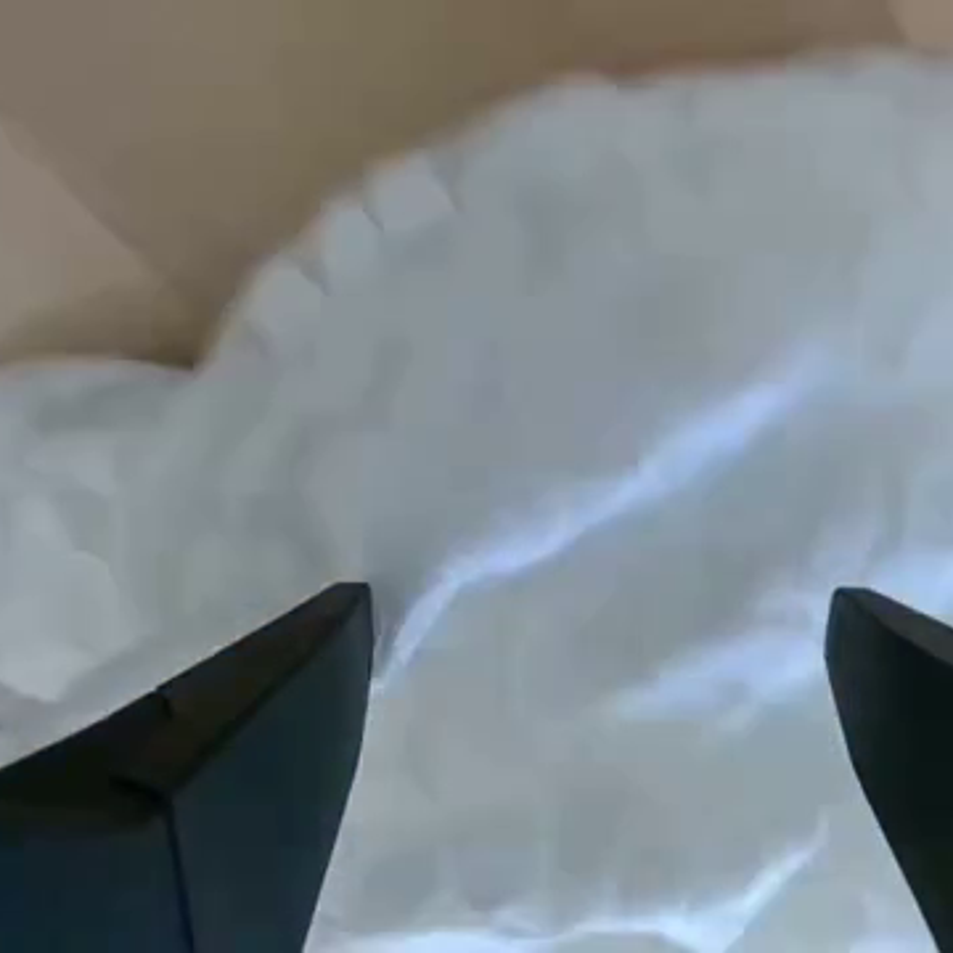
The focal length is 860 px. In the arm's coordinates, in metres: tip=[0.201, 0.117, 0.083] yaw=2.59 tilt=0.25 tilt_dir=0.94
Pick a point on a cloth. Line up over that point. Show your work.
Cloth: pixel (692, 398)
Spot straight below the gripper: (595, 386)
Offset right in the picture ~ 0.018 m
Offset up in the picture ~ -0.002 m
Picture right, in the arm's axes = (cos(yaw), sin(yaw)) = (cos(2.59), sin(2.59)) = (-0.852, 0.524)
Picture up, in the arm's axes = (-sin(yaw), cos(yaw)) = (-0.524, -0.852)
Move = offset right * picture right + offset up * picture up = 0.018 * (-0.852, 0.524) + (-0.002) * (-0.524, -0.852) = (-0.014, 0.011) m
Target = tip + move = (0.201, 0.117) + (-0.014, 0.011) = (0.187, 0.128) m
Distance to move = sqrt((-0.014)**2 + 0.011**2) = 0.018 m
Lined up before the move (within 0.02 m)? 0.018 < 0.02, so yes
